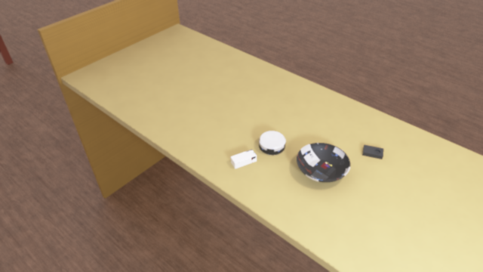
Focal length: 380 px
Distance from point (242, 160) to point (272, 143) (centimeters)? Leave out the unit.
11.6

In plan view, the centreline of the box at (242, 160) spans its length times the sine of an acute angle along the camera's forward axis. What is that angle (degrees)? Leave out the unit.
26

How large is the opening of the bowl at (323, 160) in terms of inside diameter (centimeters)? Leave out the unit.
15.3

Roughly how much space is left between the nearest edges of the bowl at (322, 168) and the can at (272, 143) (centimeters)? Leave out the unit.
5.8

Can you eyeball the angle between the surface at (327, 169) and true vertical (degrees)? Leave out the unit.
90

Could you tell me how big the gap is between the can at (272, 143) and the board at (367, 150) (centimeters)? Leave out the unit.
24.4

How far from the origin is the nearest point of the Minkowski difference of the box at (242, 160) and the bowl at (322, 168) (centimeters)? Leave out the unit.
12.3

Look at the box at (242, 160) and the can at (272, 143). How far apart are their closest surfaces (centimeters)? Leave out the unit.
3.3

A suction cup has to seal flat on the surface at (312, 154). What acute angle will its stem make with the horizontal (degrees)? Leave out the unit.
48

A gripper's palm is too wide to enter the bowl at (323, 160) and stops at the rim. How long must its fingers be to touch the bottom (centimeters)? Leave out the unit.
3.8

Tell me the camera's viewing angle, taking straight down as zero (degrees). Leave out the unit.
48

